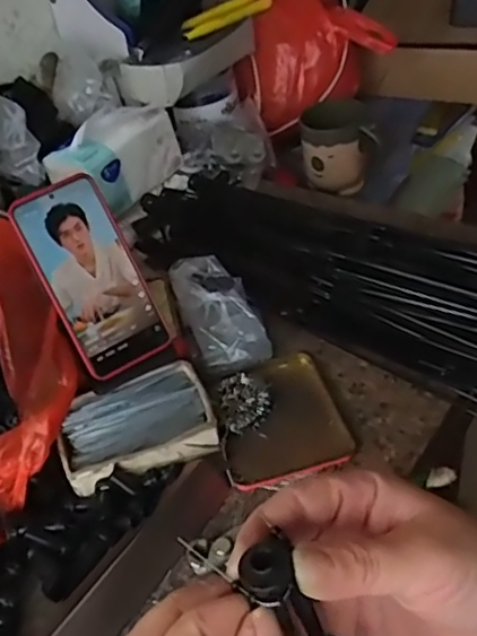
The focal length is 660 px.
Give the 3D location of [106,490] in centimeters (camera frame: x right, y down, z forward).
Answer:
(-10.5, 13.6, 50.7)

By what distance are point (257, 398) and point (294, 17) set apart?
1.984 ft

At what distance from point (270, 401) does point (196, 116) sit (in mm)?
489

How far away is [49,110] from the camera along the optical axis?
2.821 feet

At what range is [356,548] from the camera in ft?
0.780

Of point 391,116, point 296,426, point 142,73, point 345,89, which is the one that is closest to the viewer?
point 296,426

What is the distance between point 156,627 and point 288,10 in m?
0.887

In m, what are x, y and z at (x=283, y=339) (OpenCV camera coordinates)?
(0.041, 0.021, 0.639)

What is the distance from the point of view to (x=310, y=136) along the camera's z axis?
854mm

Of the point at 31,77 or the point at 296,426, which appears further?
the point at 31,77

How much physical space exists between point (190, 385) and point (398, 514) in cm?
33.2

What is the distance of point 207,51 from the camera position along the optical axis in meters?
0.870

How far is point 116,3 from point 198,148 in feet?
0.897

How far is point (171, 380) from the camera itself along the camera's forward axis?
58.6 cm

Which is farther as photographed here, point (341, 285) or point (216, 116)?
point (216, 116)

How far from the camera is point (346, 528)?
0.870 ft

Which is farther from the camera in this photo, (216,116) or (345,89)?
(345,89)

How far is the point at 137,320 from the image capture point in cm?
55.5

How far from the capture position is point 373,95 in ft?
3.519

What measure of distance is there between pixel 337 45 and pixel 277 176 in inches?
8.38

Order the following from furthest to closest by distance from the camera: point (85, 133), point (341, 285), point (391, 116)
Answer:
point (391, 116), point (85, 133), point (341, 285)

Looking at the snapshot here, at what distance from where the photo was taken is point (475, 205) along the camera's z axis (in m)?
1.698

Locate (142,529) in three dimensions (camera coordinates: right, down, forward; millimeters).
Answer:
(-72, 156, 478)
